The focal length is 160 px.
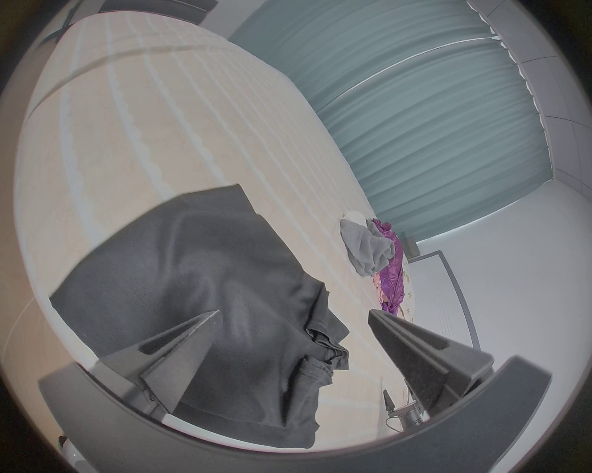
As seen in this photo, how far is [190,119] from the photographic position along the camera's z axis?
173 mm

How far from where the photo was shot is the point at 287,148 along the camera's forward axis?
0.373 meters

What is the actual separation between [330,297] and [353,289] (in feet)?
0.402

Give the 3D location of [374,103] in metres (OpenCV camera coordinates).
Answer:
(0.691, -1.164, 1.053)

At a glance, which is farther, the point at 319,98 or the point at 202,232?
the point at 319,98

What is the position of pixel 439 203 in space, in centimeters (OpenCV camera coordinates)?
(143.7, -33.0, 123.3)

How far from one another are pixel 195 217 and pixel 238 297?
0.086 meters

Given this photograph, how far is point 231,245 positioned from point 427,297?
1.371 meters

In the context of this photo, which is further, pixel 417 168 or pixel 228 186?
pixel 417 168

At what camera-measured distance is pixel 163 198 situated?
12.6 centimetres

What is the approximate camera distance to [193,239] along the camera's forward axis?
5.07 inches

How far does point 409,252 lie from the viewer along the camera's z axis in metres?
1.431

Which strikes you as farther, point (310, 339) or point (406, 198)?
point (406, 198)

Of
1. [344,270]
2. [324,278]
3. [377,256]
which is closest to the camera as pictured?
[324,278]

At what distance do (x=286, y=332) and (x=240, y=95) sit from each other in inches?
19.11

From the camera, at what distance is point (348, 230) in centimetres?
43.6

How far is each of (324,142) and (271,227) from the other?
75.9 centimetres

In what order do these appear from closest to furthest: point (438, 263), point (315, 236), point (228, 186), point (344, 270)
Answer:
point (228, 186)
point (315, 236)
point (344, 270)
point (438, 263)

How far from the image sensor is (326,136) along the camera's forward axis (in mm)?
920

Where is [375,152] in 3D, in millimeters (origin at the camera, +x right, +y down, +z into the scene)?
(736, -782, 1278)

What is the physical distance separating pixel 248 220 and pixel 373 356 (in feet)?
1.593

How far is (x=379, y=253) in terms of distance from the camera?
0.429 m

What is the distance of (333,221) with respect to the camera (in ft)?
1.404
